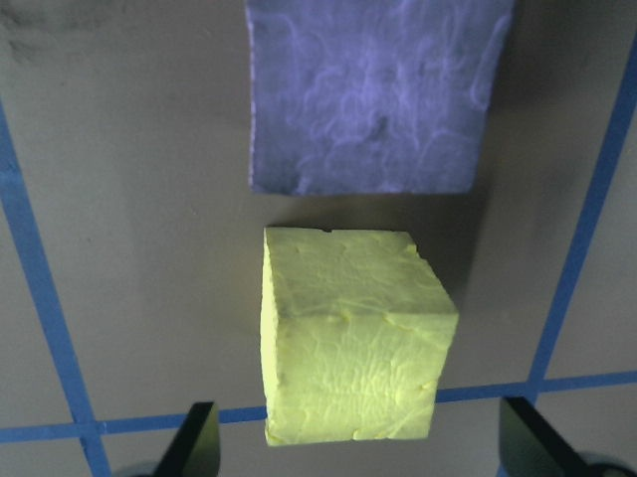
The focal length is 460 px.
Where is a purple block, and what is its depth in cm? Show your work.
Position in the image: (372, 88)
Endpoints: (253, 97), (489, 97)
Size in pixels = 489 - 253 = 236 px
Real size ≈ 5.9 cm
Depth = focal length * real size / size in pixels = 460 * 5.9 / 236 = 11.5 cm
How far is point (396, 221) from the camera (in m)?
0.20
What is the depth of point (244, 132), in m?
0.17
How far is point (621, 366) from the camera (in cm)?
26.4
